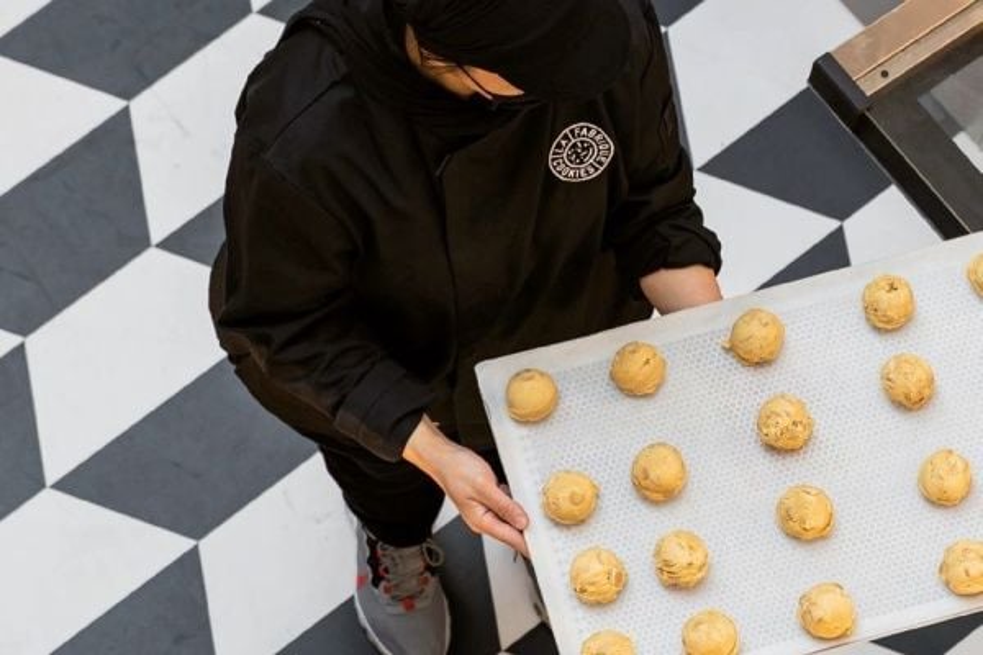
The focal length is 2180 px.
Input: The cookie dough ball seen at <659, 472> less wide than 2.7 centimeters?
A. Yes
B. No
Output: B.
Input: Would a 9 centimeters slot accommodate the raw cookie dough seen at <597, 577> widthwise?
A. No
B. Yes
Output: B.
